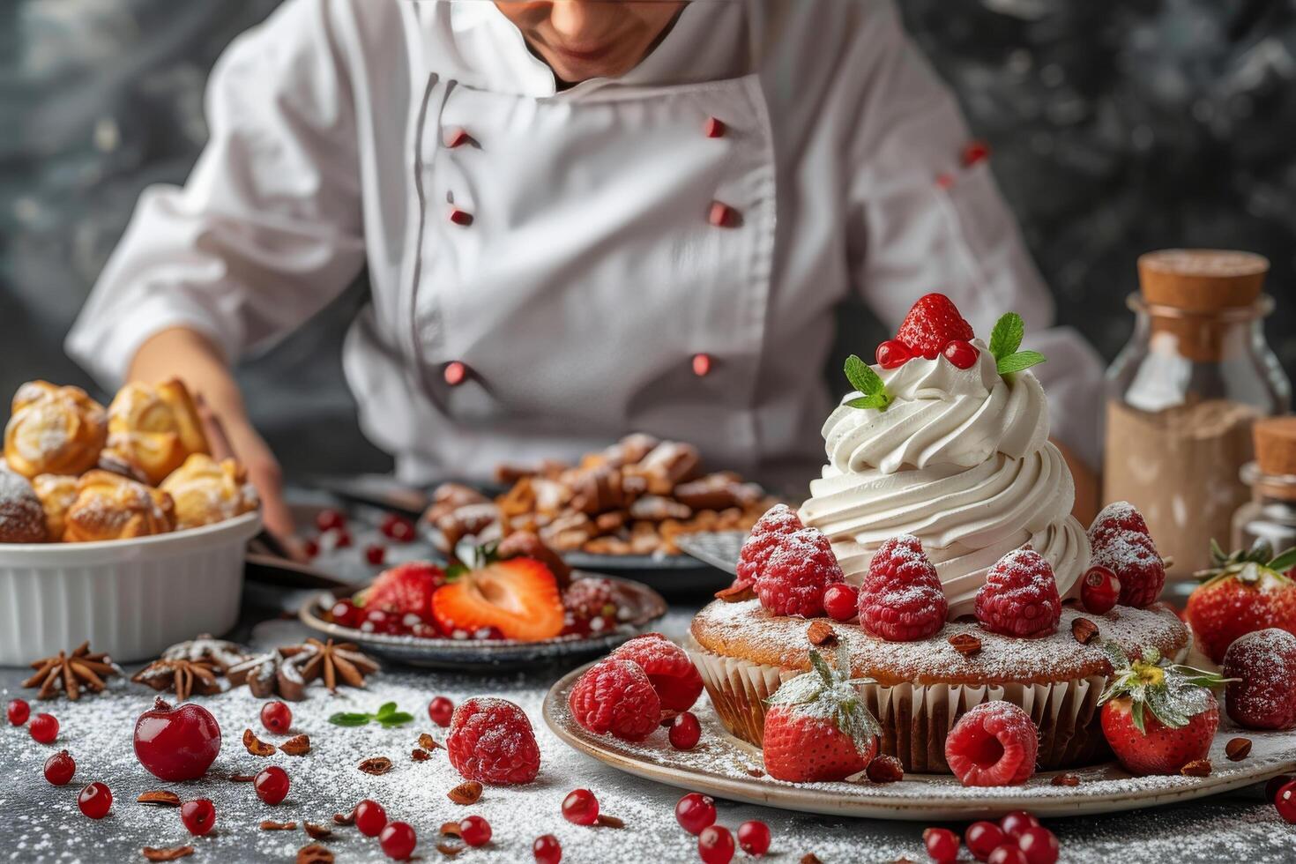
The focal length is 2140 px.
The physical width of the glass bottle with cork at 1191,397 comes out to 7.4 cm.
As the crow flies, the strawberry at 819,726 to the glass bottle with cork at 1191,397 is 32.9 cm.
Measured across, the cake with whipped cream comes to 13.5 cm.
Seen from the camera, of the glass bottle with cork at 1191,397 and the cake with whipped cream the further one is the glass bottle with cork.
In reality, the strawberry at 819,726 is 3.4 cm wide.
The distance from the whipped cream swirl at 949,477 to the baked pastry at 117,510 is 30.6 cm.
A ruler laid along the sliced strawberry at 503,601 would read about 4.7 cm.
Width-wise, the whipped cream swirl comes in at 7.9 cm.
